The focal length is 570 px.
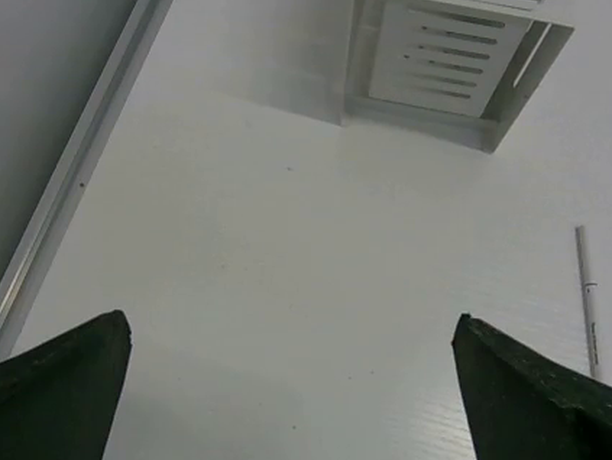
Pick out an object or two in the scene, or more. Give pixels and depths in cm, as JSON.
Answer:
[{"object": "thin white sticks", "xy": [589, 304], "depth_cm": 34.6}]

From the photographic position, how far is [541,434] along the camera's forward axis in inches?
3.55

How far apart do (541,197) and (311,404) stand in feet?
0.664

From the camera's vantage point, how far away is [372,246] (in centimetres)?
36.5

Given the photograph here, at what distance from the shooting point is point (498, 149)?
0.388 metres

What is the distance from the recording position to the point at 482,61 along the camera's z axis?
31.0cm

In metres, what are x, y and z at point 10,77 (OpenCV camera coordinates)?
(-0.221, -0.114, 0.431)

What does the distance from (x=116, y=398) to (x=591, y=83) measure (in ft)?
1.291

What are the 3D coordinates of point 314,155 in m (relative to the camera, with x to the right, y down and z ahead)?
(0.006, -0.050, 0.389)

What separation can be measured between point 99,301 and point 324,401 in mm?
154

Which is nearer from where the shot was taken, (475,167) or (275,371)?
(275,371)

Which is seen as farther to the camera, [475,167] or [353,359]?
[475,167]

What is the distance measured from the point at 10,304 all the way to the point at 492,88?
12.96 inches

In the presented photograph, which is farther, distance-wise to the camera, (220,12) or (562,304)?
(220,12)

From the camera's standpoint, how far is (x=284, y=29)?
42.7cm

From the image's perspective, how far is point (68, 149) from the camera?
1.363ft

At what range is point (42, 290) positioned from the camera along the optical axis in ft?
1.185

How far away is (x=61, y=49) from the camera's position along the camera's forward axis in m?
0.479
